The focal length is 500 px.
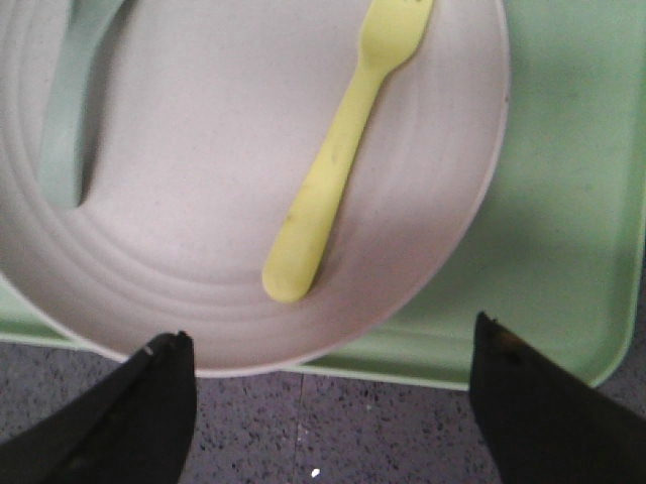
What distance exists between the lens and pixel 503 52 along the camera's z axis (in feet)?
0.628

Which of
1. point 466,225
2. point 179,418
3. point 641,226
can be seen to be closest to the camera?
point 179,418

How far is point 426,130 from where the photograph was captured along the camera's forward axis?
22.2 cm

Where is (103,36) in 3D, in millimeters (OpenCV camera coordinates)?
(-96, -86, 223)

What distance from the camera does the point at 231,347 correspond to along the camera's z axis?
204 millimetres

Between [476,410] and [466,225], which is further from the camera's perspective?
[466,225]

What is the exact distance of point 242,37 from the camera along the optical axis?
0.222 m

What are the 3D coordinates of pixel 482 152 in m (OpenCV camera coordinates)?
(0.064, -0.031, 0.197)

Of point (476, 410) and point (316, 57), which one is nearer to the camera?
point (476, 410)

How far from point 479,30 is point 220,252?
143 mm

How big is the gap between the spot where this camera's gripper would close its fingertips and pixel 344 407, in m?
0.125

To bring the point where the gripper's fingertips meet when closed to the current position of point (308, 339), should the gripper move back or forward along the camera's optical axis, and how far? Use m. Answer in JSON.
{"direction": "forward", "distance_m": 0.085}

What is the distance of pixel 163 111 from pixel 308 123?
2.56 inches

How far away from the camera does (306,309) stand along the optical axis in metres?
0.212

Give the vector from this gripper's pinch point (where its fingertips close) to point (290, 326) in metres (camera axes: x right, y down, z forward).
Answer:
(-0.015, 0.008, 0.092)

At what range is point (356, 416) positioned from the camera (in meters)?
0.231

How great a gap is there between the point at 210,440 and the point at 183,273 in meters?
0.079

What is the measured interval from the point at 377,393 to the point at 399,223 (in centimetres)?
8.0

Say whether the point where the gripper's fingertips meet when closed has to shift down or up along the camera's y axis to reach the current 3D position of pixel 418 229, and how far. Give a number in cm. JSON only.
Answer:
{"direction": "up", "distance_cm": 3.2}

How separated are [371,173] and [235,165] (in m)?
0.062

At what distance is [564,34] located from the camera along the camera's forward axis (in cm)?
22.1

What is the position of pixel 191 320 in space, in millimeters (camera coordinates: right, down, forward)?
(-55, 39, 214)

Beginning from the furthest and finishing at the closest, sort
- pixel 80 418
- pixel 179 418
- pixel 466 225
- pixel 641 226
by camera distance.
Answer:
pixel 641 226 → pixel 466 225 → pixel 179 418 → pixel 80 418

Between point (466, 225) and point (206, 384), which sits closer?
point (466, 225)

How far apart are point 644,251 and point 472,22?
129 mm

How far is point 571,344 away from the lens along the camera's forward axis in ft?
0.737

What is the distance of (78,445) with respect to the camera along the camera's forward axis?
71mm
